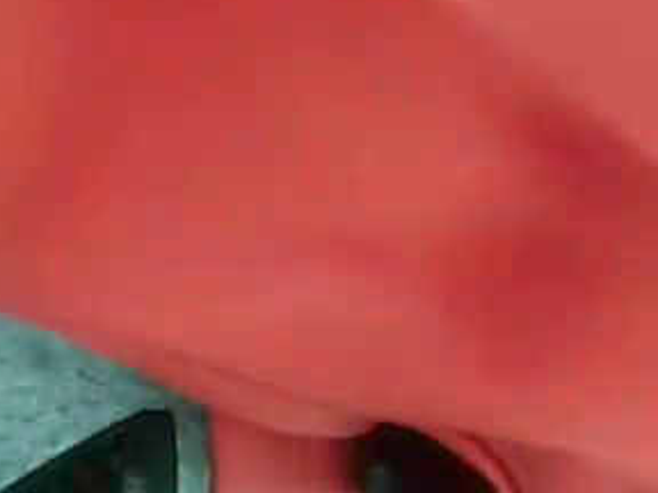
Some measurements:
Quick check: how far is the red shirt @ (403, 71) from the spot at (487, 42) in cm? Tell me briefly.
Close to 0.8 centimetres.
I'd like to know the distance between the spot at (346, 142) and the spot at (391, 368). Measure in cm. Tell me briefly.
Approximately 2.5 centimetres.
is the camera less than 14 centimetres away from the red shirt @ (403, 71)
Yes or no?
Yes
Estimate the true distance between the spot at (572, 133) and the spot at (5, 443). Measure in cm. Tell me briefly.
Estimated: 7.4 centimetres.
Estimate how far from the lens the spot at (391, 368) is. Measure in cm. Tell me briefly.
Looks like 10.8 centimetres.
